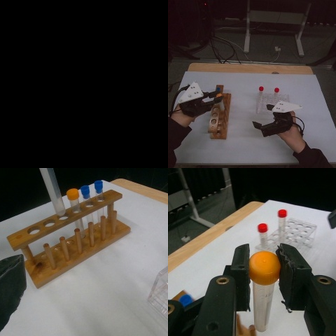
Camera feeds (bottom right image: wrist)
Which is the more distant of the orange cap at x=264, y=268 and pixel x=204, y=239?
pixel x=204, y=239
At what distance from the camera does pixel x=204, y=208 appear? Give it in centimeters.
216 centimeters
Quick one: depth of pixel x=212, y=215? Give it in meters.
1.97 meters
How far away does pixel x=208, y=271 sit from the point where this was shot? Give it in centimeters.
40 centimeters
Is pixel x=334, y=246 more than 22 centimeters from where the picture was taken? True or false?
true
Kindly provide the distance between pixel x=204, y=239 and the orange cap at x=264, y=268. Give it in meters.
0.51 meters
